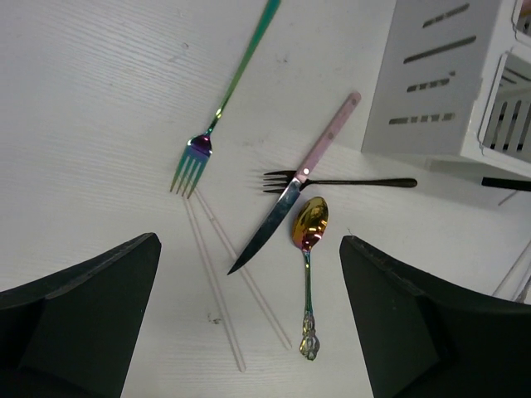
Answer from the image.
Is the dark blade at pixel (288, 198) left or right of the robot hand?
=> Right for the dark blade at pixel (288, 198).
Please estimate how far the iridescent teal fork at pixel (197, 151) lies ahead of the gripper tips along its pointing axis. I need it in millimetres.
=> Close to 147 mm.
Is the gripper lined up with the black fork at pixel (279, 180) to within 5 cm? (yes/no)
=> No
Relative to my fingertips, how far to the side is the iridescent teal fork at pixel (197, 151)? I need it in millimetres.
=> 55 mm left.
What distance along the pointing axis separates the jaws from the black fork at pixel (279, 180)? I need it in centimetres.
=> Looks like 15.0 cm.
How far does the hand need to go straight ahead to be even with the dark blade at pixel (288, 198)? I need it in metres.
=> Estimated 0.138 m.
